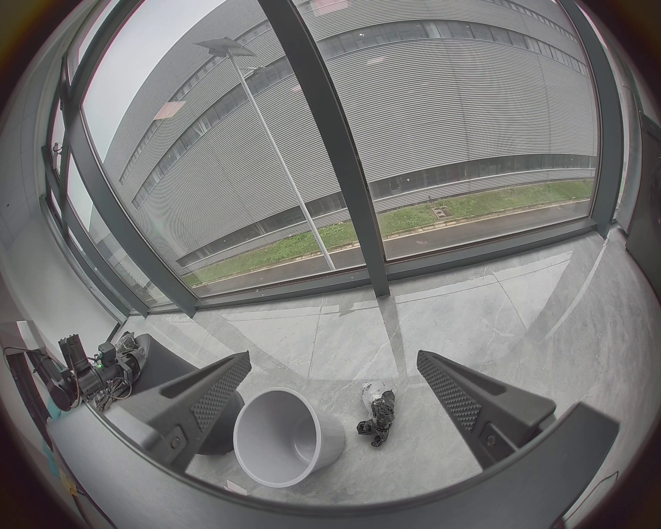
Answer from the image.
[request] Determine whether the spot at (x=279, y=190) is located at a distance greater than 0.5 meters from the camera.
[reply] yep
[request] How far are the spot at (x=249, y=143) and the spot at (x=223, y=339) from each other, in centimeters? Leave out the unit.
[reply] 100.0
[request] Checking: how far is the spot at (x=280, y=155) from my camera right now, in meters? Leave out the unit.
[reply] 0.556
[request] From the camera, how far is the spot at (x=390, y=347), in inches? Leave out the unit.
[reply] 22.4
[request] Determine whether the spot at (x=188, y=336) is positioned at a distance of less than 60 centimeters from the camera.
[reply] nope
